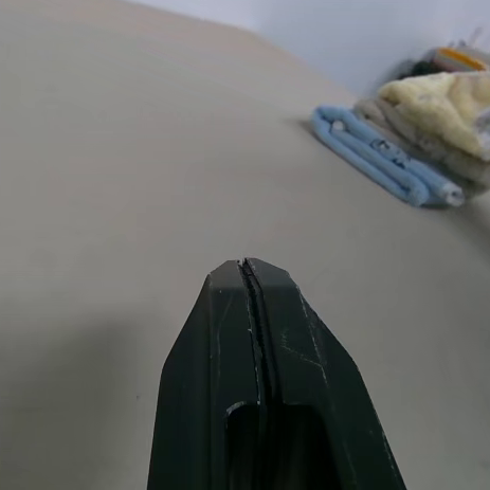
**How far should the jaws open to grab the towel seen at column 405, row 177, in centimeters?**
4.3

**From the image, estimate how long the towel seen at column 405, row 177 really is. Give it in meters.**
0.166

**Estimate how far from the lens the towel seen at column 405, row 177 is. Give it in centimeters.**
39.7

